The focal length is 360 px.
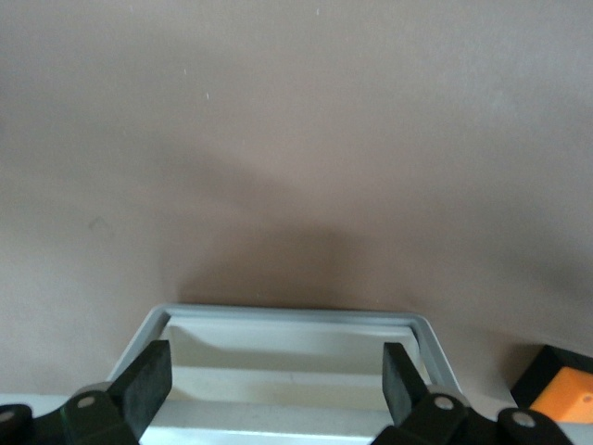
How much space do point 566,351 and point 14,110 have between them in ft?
1.934

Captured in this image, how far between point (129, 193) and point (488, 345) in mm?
403

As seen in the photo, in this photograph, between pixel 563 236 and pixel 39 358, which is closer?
pixel 563 236

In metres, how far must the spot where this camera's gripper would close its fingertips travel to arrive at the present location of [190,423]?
0.119

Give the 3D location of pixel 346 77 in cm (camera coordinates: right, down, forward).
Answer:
(3.8, -12.0, 28.8)

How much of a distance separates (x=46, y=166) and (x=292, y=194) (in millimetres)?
233

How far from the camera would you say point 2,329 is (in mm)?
421

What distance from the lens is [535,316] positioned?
0.367 m

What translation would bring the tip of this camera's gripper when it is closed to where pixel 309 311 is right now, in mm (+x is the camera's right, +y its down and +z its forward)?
(21, 27, 211)

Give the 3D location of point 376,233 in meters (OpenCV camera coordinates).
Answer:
(0.073, 0.006, 0.341)

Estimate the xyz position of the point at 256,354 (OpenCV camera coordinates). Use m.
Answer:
(-0.045, 0.134, 0.376)

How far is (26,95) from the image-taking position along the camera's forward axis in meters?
0.310

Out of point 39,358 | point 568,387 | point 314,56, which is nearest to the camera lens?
point 314,56

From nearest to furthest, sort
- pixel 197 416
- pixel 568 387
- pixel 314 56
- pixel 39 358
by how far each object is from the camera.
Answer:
pixel 197 416 < pixel 314 56 < pixel 568 387 < pixel 39 358

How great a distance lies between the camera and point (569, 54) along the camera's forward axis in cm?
27.1

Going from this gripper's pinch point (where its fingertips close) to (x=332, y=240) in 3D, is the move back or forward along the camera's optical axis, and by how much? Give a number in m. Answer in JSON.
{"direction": "forward", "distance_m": 0.183}

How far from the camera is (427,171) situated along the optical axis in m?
0.314

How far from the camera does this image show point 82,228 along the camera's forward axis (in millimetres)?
360

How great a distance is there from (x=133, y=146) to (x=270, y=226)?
0.143 metres

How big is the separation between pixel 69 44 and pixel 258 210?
20.7 centimetres

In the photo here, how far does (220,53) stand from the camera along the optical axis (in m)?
0.287

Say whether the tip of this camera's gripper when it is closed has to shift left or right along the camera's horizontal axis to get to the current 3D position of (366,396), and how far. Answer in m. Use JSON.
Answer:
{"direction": "right", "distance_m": 0.067}

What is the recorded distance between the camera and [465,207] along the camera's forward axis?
325 millimetres

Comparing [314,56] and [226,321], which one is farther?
[226,321]

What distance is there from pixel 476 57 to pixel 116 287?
40.5 cm

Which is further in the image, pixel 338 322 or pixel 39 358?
pixel 39 358

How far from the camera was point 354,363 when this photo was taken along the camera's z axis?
37.4 centimetres
